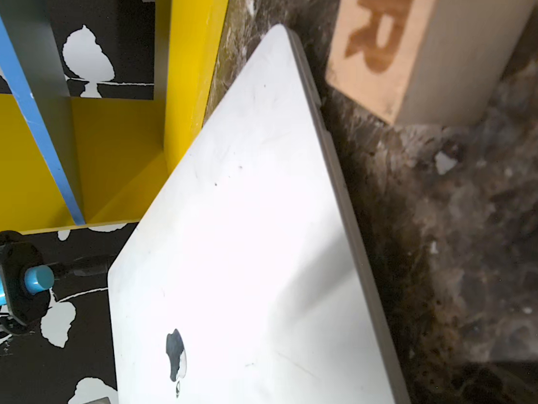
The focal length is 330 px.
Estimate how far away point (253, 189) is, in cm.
14.8
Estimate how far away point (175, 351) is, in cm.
21.2
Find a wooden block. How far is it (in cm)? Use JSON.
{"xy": [437, 2], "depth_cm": 5.9}
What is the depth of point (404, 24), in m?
0.065
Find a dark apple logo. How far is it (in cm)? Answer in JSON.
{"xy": [175, 350], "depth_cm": 21.2}
